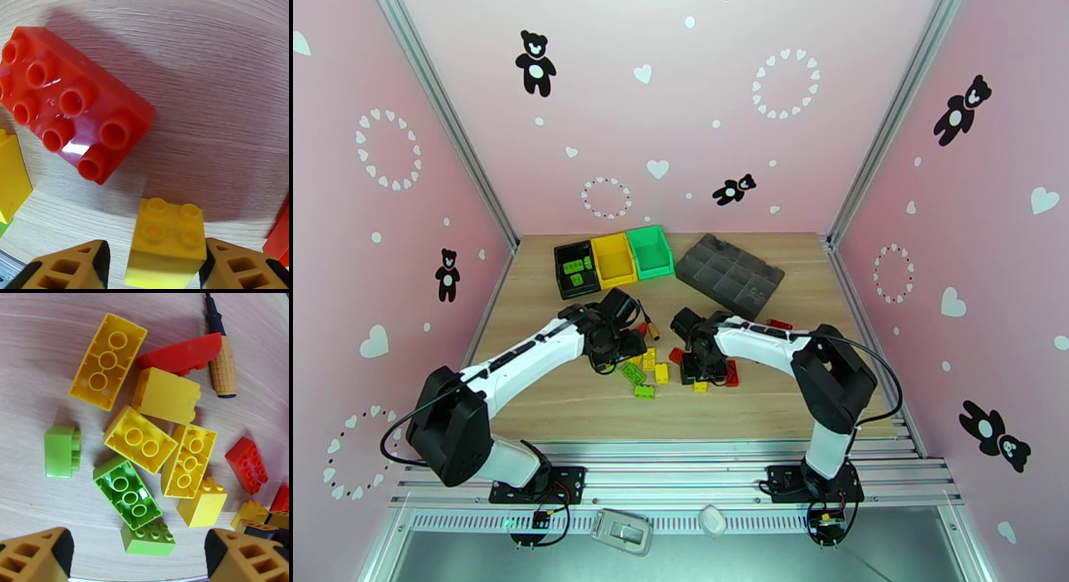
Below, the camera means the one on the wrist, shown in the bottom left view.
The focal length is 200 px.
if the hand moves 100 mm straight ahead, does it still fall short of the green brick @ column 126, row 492 no
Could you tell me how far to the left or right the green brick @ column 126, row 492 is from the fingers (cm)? From here, 1.1 cm to the left.
